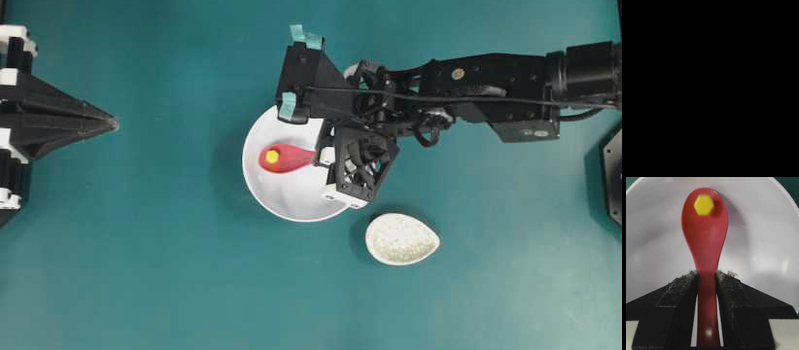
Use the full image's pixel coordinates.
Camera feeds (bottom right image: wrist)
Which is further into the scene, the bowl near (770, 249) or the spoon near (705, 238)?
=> The bowl
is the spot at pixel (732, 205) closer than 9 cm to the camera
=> No
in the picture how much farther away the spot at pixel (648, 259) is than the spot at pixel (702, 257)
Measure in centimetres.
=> 5.2 cm
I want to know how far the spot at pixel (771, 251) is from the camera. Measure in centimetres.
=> 19.4 cm
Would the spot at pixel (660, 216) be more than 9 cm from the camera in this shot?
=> Yes
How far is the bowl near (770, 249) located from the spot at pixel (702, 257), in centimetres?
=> 6.8 cm
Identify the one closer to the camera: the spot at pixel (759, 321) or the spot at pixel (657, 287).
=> The spot at pixel (759, 321)
